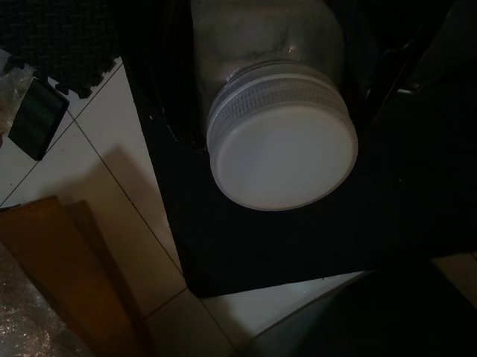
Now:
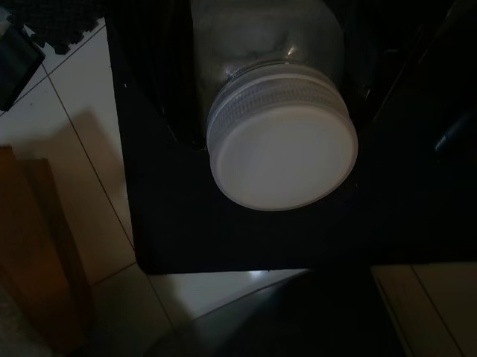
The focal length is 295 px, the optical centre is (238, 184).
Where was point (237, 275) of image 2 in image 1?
[292, 287]
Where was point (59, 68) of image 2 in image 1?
[85, 111]
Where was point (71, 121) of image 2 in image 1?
[103, 160]
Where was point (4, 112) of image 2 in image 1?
[38, 162]
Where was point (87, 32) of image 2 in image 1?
[106, 73]
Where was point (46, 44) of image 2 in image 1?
[70, 91]
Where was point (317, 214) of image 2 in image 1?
[365, 215]
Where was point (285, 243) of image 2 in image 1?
[335, 249]
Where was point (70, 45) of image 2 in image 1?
[92, 88]
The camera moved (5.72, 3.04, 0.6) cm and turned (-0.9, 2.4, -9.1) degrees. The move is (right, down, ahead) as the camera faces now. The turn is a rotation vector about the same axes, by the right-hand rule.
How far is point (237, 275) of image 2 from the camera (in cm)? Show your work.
Same point in image 1: (292, 287)
Lens distortion: small
Corrected for the turn = (292, 287) rotated by (0.9, -2.4, 9.1) degrees = (263, 287)
Parallax in x = 263 - 237 = 26 px
Pixels from centre = 263 - 238 = 25 px
Depth = (focal length * move right - pixels from centre * move ahead) / parallax = (295 * 5.72 - 25 * 0.6) / 26 = (1687.4 - 15) / 26 = 1672.4 / 26 = 64.3 cm
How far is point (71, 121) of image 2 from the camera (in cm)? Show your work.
Same point in image 1: (103, 160)
Lens distortion: small
Corrected for the turn = (103, 160) rotated by (0.9, -2.4, 9.1) degrees = (94, 132)
Parallax in x = 94 - 71 = 23 px
Pixels from centre = 94 - 238 = -144 px
Depth = (focal length * move right - pixels from centre * move ahead) / parallax = (295 * 5.72 - (-144) * 0.6) / 23 = (1687.4 - (-86.4)) / 23 = 1773.8 / 23 = 77.1 cm
